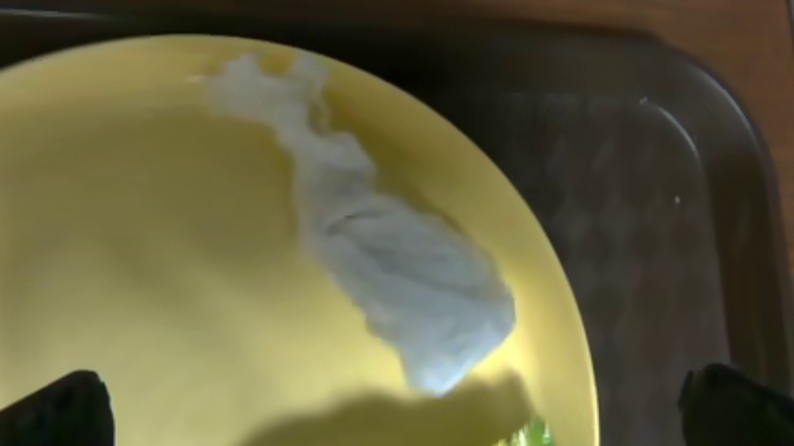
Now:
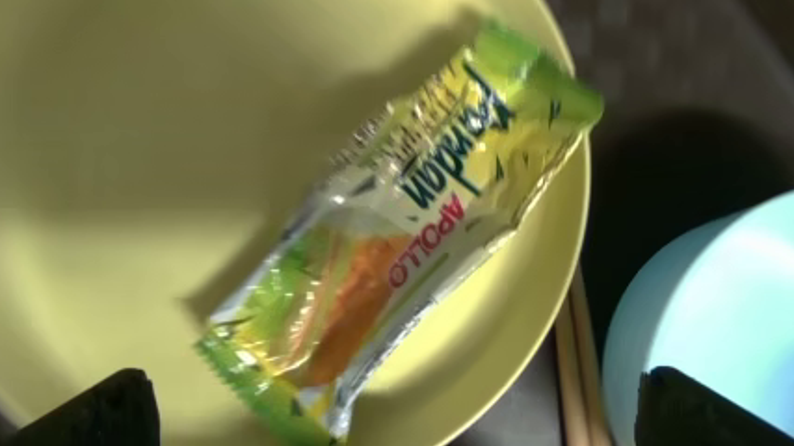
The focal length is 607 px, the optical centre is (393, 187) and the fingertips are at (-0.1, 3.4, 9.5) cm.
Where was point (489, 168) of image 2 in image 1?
out of view
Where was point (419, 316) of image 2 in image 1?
out of view
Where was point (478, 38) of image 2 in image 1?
[519, 434]
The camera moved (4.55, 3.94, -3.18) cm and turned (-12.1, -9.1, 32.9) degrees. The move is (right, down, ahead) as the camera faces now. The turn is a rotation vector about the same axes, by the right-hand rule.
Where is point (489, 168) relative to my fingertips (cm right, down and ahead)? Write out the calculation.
Same point in image 1: out of view, so can't triangulate
Estimated depth ≈ 17.5 cm
Right of the camera = (x - centre x) · depth / focal length = (489 - 393) · 17.5 / 607 = 2.8 cm
Down from the camera = (y - centre y) · depth / focal length = (168 - 187) · 17.5 / 607 = -0.5 cm
Offset = (right, down, depth) - fingertips = (2.8, -0.5, 17.5) - (-0.1, 3.4, 9.5) = (2.9, -3.9, 8.0) cm
Between the fingers? no
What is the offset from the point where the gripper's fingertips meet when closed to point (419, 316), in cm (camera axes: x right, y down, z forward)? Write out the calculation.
Same point in image 1: out of view, so can't triangulate
Estimated depth ≈ 17.2 cm
Right of the camera = (x - centre x) · depth / focal length = (419 - 393) · 17.2 / 607 = 0.7 cm
Down from the camera = (y - centre y) · depth / focal length = (316 - 187) · 17.2 / 607 = 3.7 cm
Offset = (right, down, depth) - fingertips = (0.7, 3.7, 17.2) - (-0.1, 3.4, 9.5) = (0.8, 0.3, 7.7) cm
Between the fingers? no
